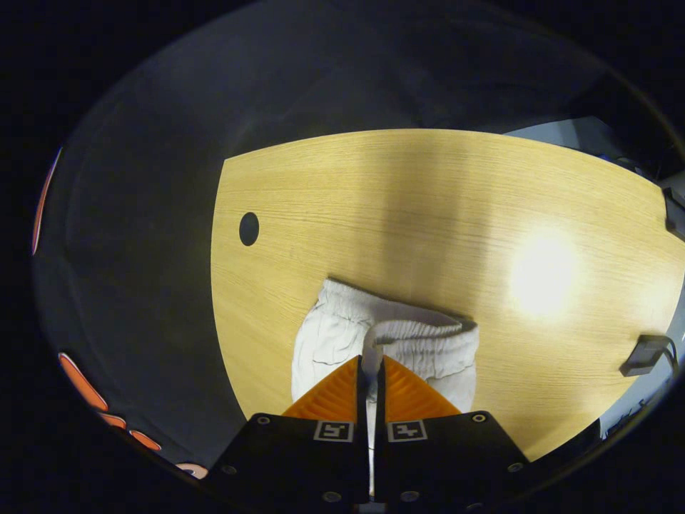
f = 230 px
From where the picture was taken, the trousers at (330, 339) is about 24 cm away.
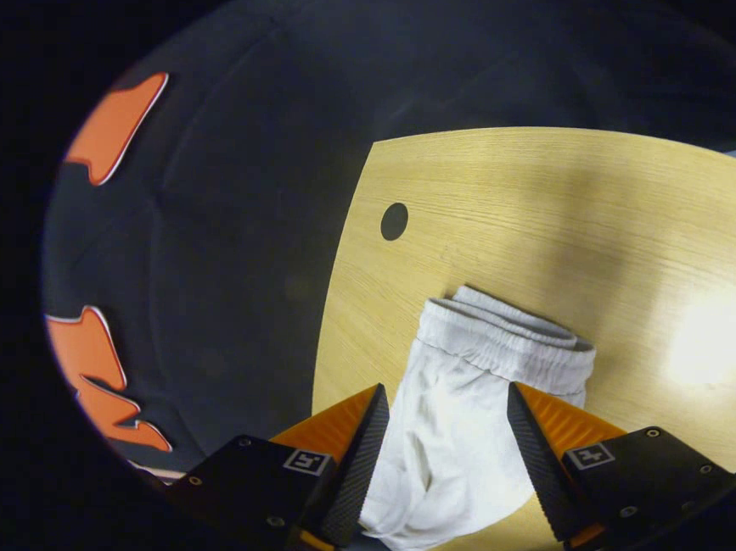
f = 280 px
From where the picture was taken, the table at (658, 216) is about 10 cm away.
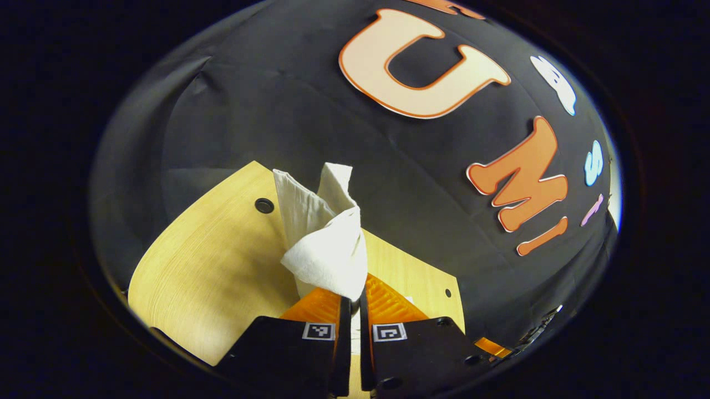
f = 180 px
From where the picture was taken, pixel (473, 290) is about 77 cm away.
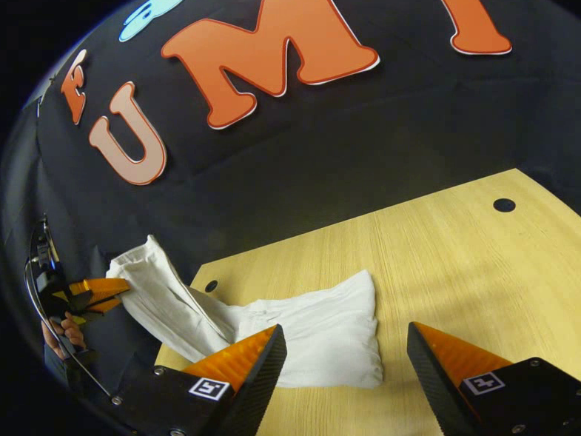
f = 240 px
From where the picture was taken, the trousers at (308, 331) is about 35 cm away.
